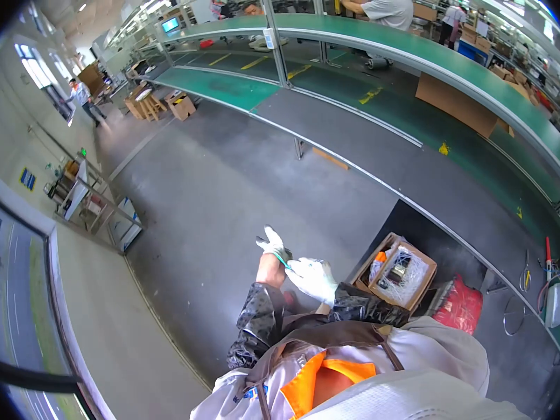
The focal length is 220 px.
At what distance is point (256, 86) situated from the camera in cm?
128.3

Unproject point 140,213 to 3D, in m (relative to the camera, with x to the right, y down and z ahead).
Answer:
(-1.479, 0.031, 1.948)

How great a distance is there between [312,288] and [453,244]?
4.671 ft

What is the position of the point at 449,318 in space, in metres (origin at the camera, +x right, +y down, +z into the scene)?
(0.758, 0.484, 0.647)

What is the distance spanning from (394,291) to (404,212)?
72.9 centimetres

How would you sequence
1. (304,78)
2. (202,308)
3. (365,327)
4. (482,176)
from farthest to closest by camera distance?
(202,308), (304,78), (482,176), (365,327)

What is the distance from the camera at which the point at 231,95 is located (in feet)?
4.330

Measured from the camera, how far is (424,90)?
0.910 m

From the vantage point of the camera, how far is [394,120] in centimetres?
92.5

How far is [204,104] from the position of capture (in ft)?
8.407

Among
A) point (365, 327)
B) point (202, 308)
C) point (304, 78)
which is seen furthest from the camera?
point (202, 308)

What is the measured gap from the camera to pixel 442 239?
1.264 metres

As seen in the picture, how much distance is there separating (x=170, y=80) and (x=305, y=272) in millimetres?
2573

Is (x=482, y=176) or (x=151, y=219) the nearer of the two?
(x=482, y=176)

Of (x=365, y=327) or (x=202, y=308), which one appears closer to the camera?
(x=365, y=327)

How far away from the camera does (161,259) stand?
1.663 metres

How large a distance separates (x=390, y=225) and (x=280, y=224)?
81.8cm

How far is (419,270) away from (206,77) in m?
2.182

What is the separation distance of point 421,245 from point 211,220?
1.714 meters

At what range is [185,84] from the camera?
1677 mm

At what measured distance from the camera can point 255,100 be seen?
121.7 centimetres

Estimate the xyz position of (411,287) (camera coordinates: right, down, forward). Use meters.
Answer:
(0.663, 0.388, 0.892)
